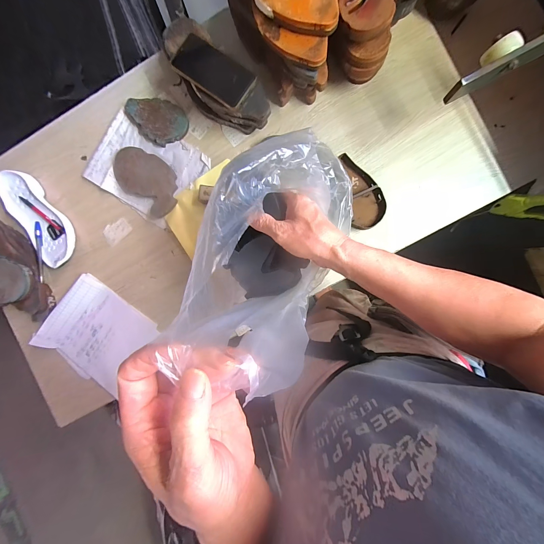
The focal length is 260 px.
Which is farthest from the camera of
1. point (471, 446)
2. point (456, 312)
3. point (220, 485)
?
point (456, 312)

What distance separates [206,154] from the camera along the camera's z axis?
1.974 feet

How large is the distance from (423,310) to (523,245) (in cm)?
93.1

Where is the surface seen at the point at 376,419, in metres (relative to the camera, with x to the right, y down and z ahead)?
(0.097, 0.137, 0.239)

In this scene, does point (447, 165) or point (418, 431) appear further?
point (447, 165)

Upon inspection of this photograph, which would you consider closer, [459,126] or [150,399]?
[150,399]

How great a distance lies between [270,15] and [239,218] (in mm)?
419

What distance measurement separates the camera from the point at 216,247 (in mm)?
226

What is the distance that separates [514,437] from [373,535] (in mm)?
112

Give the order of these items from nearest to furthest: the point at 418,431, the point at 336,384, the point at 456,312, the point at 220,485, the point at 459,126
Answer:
the point at 220,485 < the point at 418,431 < the point at 456,312 < the point at 336,384 < the point at 459,126

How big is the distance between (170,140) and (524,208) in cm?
78.0

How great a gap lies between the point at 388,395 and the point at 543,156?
680 mm

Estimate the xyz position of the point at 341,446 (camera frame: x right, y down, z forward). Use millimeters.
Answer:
(66, 167, 247)

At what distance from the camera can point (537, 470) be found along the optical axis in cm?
14.9

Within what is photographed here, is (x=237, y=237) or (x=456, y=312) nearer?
(x=237, y=237)

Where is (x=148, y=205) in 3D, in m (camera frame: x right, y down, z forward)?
(-0.294, -0.159, 0.611)

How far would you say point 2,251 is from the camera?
0.605 m

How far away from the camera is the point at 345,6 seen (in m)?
0.434

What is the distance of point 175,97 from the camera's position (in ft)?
1.979

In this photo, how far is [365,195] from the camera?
21.73 inches

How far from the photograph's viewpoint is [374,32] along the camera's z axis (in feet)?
1.447

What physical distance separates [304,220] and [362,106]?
440 millimetres

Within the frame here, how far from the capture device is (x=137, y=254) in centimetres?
61.4
